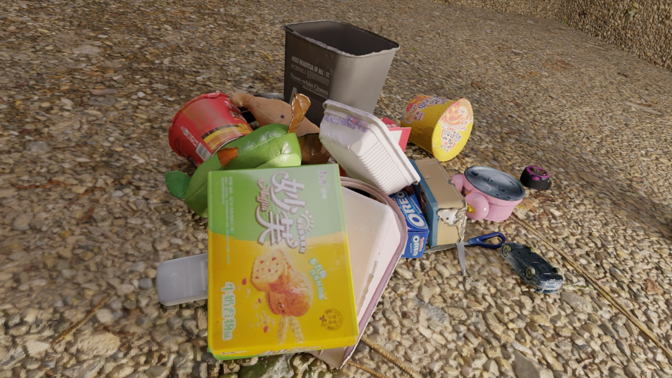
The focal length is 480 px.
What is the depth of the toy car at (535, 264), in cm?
76.7
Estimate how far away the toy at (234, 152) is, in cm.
73.6
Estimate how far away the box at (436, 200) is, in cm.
82.3
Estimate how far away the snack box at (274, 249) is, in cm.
55.6
